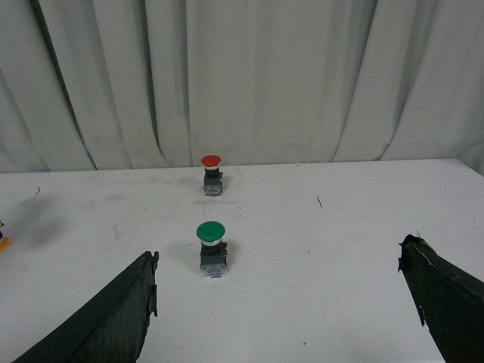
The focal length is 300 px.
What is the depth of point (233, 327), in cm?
36.2
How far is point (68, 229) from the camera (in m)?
0.526
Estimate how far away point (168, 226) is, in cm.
52.9
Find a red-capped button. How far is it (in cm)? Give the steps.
Pixel: (210, 160)
Edge pixels: (201, 161), (220, 161)
Span in the image = 220 - 201 = 19 px
Physical span ≈ 3.7 cm
Depth = focal length * physical span / span in the image = 300 * 3.7 / 19 = 58.4 cm
